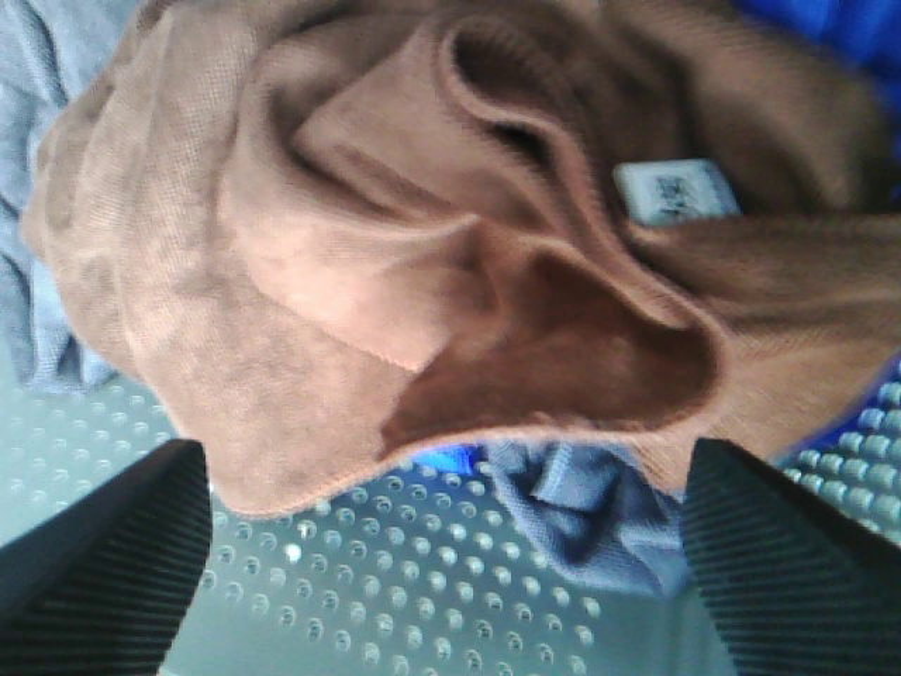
Q: In the direction the gripper is pointing, how far off is the brown towel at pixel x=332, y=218?
A) 0.134 m B) 0.070 m
A: B
Q: How far in front of the end effector tip, along its axis, is the greyish cloth at pixel x=58, y=42?
A) 0.144 m B) 0.074 m C) 0.038 m D) 0.279 m
A: A
Q: Must the jaws be moved left so they line up with the brown towel?
A) Yes B) No
A: A
